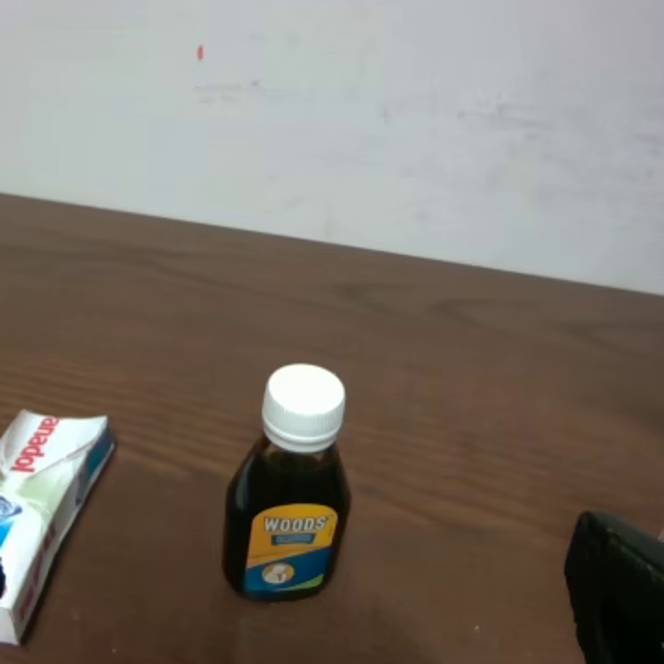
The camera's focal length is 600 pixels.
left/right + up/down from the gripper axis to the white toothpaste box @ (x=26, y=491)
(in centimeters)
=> 11.0 cm left and 11.0 cm down
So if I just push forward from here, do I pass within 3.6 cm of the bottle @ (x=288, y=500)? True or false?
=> false
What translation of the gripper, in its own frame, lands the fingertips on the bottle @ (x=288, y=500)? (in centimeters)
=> 0.7 cm right, 8.8 cm down and 10.9 cm forward
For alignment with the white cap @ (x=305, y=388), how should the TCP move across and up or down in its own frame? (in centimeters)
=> 1.3 cm right and 4.3 cm down
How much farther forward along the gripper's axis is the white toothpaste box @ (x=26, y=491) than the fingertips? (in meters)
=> ~0.139 m
